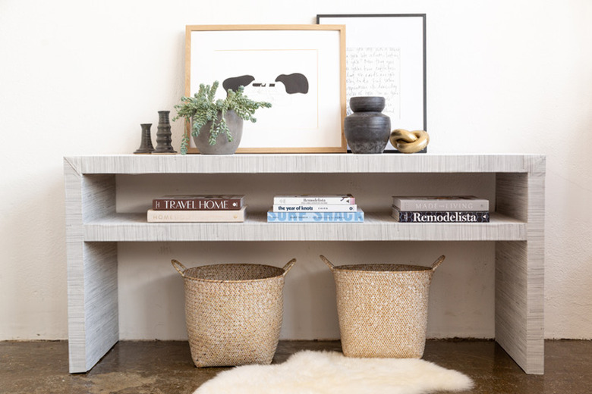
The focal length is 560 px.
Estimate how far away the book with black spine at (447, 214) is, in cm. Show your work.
Opposite edges: (392, 214), (489, 218)
Physical size ≈ 35.4 cm
Size in pixels = √((489 − 392)² + (218 − 214)²) = 97 px
Depth = focal length × physical size ÷ size in pixels = 560 × 35.4 ÷ 97 = 204.4 cm
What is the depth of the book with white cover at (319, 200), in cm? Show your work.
Opposite edges: (273, 200), (355, 199)
Physical size ≈ 30.0 cm
Size in pixels = √((355 − 273)² + (200 − 199)²) = 82 px
Depth = focal length × physical size ÷ size in pixels = 560 × 30.0 ÷ 82 = 204.9 cm
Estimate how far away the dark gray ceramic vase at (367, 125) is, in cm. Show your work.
Opposite edges: (367, 96), (367, 154)
Physical size ≈ 22.3 cm
Size in pixels = 154 − 96 = 58 px
Depth = focal length × physical size ÷ size in pixels = 560 × 22.3 ÷ 58 = 215.3 cm
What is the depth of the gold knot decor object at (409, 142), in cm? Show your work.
Opposite edges: (389, 140), (429, 143)
Physical size ≈ 15.5 cm
Size in pixels = √((429 − 389)² + (143 − 140)²) = 40 px
Depth = focal length × physical size ÷ size in pixels = 560 × 15.5 ÷ 40 = 217.0 cm
